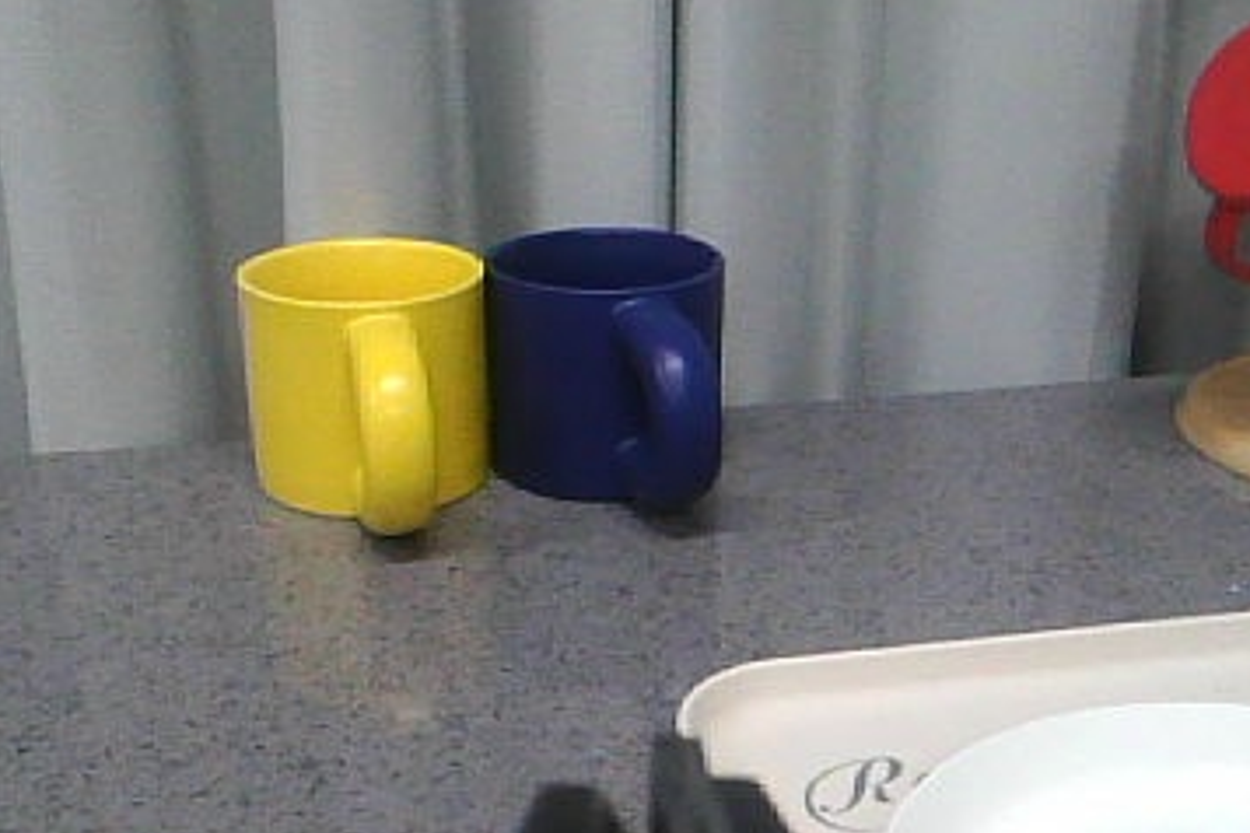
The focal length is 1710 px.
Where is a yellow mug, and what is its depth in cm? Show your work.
Location: (369, 386)
Opposite edges: (250, 391), (485, 382)
Span in the image = √((485 - 250)² + (391 - 382)²) = 235 px
Actual span ≈ 8.3 cm
Depth = focal length · actual span / span in the image = 1710 · 8.3 / 235 = 60.4 cm
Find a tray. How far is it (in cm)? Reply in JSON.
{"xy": [835, 736], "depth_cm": 47.5}
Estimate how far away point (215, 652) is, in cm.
52.5
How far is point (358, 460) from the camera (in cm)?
57.3
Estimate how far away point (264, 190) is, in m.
0.673
